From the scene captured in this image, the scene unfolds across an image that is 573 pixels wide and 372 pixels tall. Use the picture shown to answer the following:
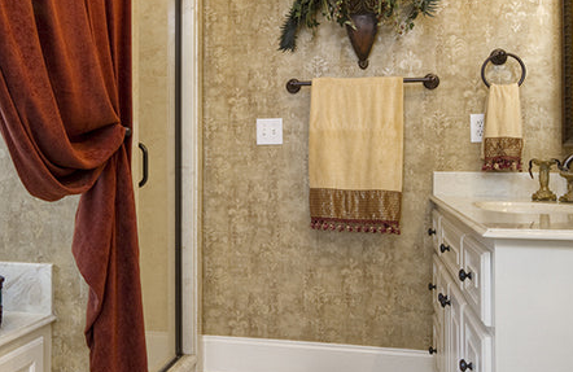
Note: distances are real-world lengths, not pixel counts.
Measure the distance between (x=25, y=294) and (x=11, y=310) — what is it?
7 centimetres

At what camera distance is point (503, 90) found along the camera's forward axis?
2.31 metres

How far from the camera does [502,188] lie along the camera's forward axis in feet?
8.01

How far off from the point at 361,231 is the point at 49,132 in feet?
4.92

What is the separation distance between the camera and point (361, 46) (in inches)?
94.8

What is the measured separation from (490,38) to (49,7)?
1862 mm

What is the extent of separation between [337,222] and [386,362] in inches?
26.6

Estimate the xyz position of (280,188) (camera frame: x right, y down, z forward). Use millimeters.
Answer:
(-31, 8, 2627)

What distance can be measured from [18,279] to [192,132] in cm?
113

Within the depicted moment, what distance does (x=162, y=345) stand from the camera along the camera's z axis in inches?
95.6

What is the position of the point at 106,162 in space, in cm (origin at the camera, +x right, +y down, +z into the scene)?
(-55, -7, 163)

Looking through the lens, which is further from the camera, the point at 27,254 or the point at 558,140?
the point at 558,140

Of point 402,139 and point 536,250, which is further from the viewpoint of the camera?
point 402,139

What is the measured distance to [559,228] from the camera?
1288 millimetres

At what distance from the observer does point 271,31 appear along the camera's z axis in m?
2.57

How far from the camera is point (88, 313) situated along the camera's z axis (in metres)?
1.62

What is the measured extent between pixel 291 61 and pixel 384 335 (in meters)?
1.33

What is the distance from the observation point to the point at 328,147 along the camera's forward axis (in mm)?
2457

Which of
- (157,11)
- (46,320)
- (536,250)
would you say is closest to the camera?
(536,250)

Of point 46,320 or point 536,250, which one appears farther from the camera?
point 46,320

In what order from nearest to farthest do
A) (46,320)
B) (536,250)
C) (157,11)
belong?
(536,250), (46,320), (157,11)

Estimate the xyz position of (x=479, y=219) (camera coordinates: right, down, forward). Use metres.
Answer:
(0.49, 0.08, 1.46)

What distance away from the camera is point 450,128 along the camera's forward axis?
2474 millimetres
